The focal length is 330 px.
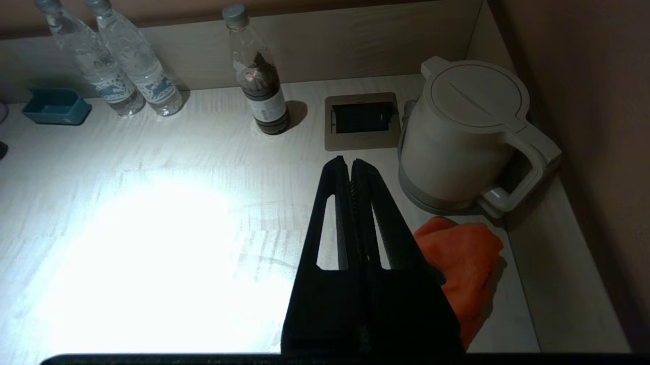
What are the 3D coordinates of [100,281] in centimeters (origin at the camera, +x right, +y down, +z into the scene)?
(-34.9, 15.1, 50.3)

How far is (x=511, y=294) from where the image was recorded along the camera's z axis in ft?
1.43

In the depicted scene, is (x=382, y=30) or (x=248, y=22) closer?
(x=248, y=22)

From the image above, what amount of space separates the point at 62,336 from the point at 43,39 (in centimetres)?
52.4

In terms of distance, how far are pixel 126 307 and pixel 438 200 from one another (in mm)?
482

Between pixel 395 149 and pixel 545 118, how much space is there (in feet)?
0.76

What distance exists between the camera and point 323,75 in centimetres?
65.8

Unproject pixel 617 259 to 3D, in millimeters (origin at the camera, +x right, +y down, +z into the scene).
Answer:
(268, 70, 298)

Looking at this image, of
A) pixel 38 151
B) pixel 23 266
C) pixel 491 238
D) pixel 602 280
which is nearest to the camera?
pixel 602 280

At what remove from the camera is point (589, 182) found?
32.6 centimetres

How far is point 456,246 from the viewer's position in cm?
41.0

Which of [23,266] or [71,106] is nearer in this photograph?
[23,266]

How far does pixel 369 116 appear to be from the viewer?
60.4 centimetres

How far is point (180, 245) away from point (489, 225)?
1.571ft

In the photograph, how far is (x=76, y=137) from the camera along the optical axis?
0.67 metres

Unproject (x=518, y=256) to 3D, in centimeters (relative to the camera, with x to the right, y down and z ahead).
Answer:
(26.4, 9.9, 44.7)

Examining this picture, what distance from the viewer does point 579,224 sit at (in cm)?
32.0

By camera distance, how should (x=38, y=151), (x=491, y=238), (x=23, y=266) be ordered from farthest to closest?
(x=38, y=151) → (x=23, y=266) → (x=491, y=238)

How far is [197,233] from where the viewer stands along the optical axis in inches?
20.80

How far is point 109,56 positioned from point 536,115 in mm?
701

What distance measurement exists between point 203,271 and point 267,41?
0.41 meters

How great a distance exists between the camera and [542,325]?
398 mm

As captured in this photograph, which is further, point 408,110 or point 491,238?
point 408,110
